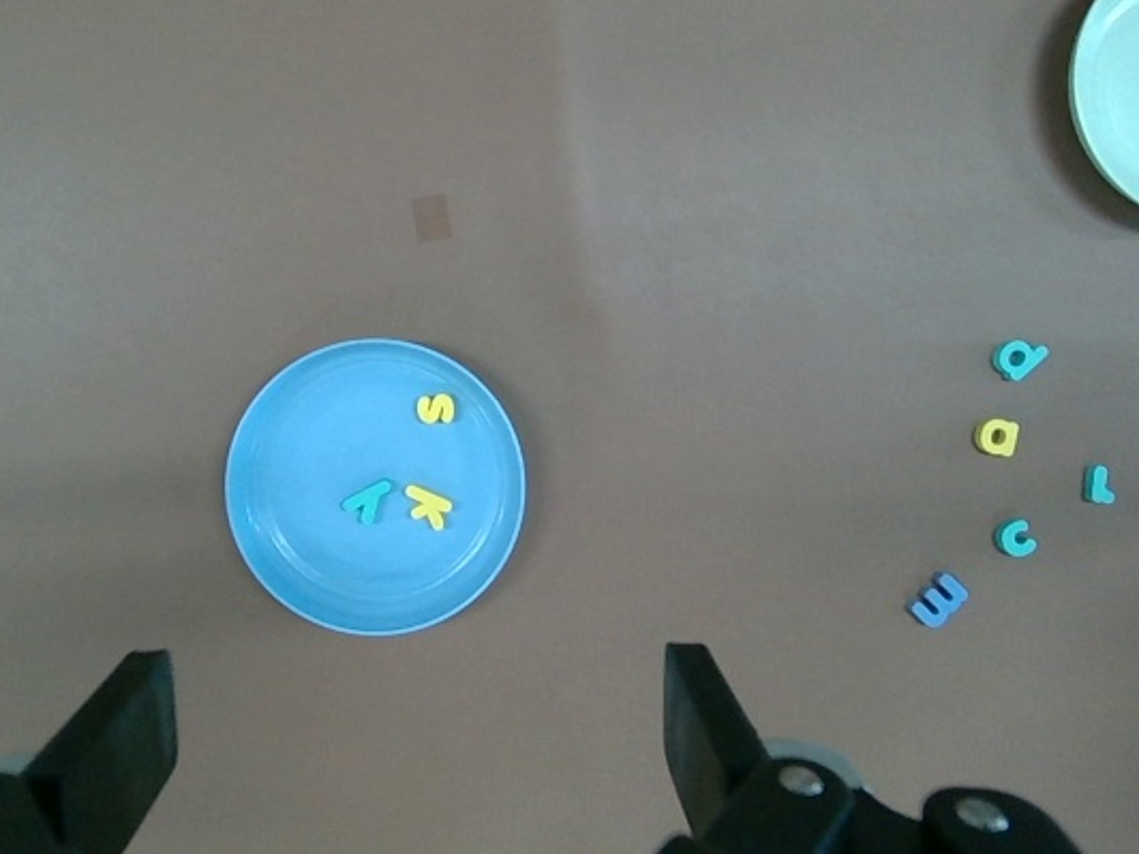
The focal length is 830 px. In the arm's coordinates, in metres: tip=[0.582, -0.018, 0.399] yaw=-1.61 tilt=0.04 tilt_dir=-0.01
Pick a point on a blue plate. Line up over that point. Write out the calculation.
Blue plate: pixel (332, 441)
Going straight down, the gripper lands at: (462, 415)
Offset right in the image ≈ -0.088 m
Offset up in the image ≈ -0.016 m
Image right, in the arm's axes = (cos(yaw), sin(yaw)) = (cos(-1.61), sin(-1.61)) = (-0.039, -0.999)
Image up, in the arm's axes = (-sin(yaw), cos(yaw)) = (0.999, -0.039)
Move = offset right × image right + offset up × image up = -0.088 × (-0.039, -0.999) + (-0.016) × (0.999, -0.039) = (-0.013, 0.089) m
Target = tip + move = (0.582, -0.018) + (-0.013, 0.089) = (0.569, 0.071) m
Distance to move = √((-0.013)² + 0.089²) = 0.090 m
Already lined up (within 0.02 m)? 0.090 ≥ 0.02, so no
